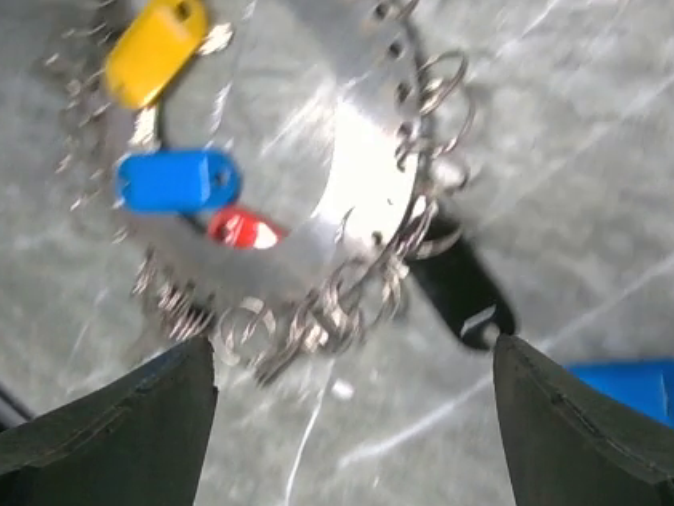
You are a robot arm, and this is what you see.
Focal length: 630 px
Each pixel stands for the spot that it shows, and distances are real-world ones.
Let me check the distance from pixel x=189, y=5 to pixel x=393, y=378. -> about 5.6 inches
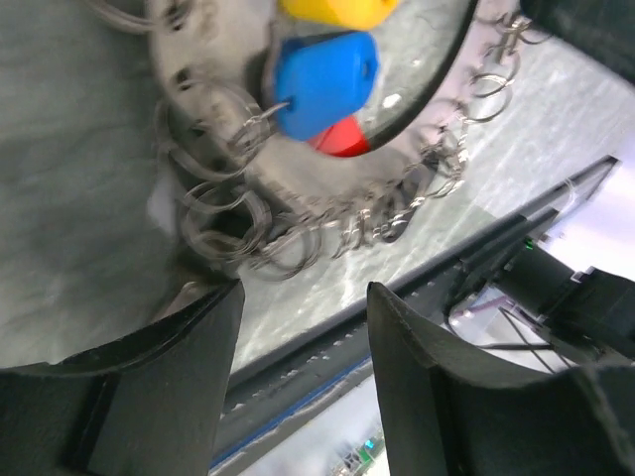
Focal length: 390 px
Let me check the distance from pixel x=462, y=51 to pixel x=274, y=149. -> about 3.6 inches
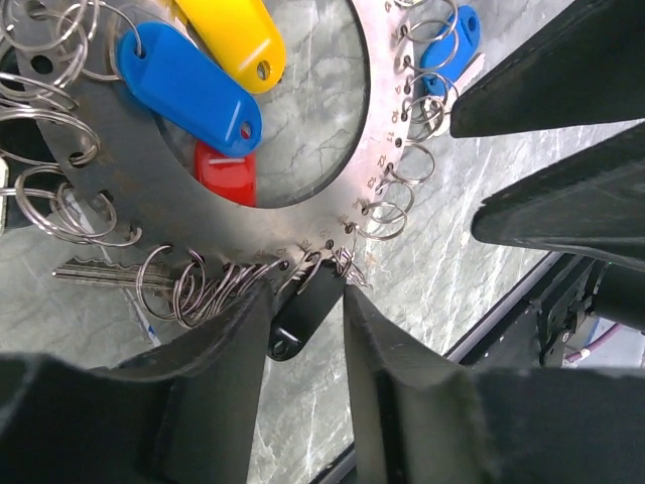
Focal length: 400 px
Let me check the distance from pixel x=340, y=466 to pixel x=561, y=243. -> about 7.2 inches
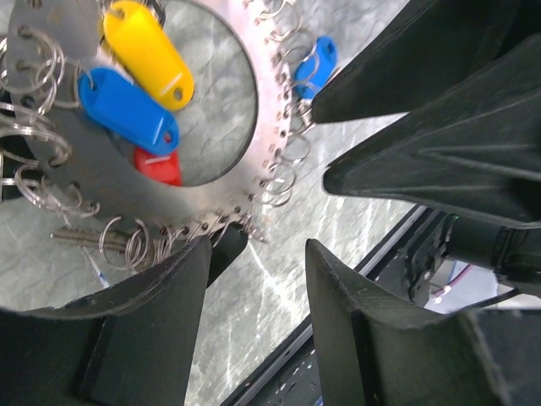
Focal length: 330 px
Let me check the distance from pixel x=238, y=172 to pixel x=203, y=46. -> about 2.7 inches
